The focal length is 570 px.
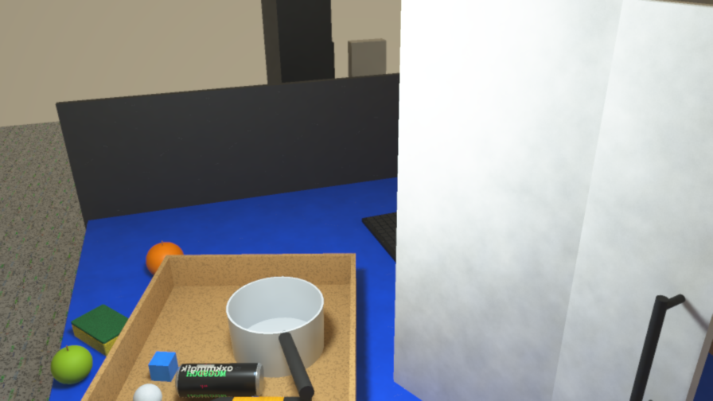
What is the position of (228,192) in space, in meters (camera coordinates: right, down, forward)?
(-0.360, -0.024, 1.611)

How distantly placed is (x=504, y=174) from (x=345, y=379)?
1.587ft

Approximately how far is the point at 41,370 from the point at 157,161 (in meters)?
1.168

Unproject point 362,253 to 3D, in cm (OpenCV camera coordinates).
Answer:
(1.4, 12.5, 135.0)

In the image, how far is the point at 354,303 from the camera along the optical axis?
104.1 centimetres

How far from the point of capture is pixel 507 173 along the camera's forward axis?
2.206 ft

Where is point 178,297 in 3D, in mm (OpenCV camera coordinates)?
(-371, 202, 1190)

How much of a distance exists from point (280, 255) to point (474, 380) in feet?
1.715

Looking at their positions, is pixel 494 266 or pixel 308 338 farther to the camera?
pixel 308 338

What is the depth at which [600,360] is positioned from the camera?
62.9 centimetres

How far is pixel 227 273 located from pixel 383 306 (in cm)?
33.9

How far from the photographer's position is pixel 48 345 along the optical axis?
226.9 centimetres

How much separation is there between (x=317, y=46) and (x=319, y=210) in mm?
989

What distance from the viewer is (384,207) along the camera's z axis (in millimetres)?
1574

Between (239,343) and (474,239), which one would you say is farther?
(239,343)

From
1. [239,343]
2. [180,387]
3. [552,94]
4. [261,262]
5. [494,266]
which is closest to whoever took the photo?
[552,94]

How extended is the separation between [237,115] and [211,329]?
0.648 m

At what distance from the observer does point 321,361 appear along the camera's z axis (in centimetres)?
100.7

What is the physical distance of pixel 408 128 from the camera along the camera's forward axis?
2.504 ft

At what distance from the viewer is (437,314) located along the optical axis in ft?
2.743

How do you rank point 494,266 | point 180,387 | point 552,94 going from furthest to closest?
point 180,387 > point 494,266 > point 552,94

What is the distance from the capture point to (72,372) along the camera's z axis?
940 millimetres
